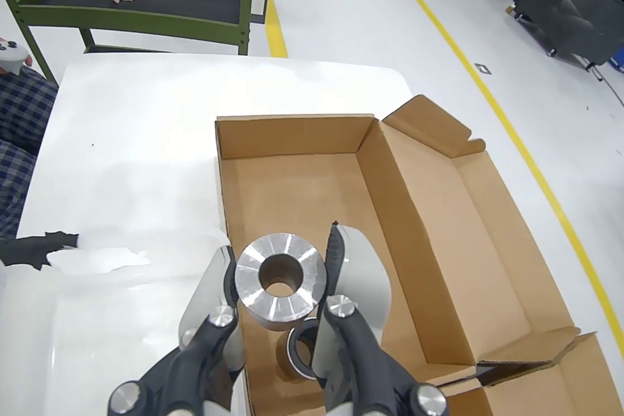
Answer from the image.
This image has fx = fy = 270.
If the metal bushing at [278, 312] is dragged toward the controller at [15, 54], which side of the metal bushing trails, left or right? right
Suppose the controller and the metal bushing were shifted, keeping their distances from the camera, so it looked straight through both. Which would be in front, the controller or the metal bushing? the metal bushing
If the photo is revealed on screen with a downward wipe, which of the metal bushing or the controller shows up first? the controller
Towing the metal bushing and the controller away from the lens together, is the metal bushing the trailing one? yes
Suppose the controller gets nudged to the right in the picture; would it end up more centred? yes
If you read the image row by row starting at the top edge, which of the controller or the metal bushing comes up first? the controller
